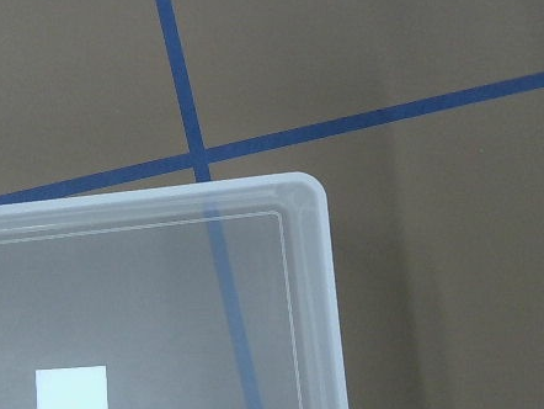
How far away does the surface at x=472, y=233 sit from the point where this was shot? Answer in m.
Roughly 0.379 m
What's the distance to the surface at x=90, y=100 from the camera position? Answer in m.
Roughly 0.369 m
How much distance lies between the surface at x=528, y=370 and the surface at x=478, y=361, point to point? Answer in m.
Roughly 0.033 m
For the log: distance between the surface at x=472, y=233 and the surface at x=531, y=224? Answer in m.
Roughly 0.039 m
i need the depth for the surface at x=478, y=361
Answer in m.
Roughly 0.376 m
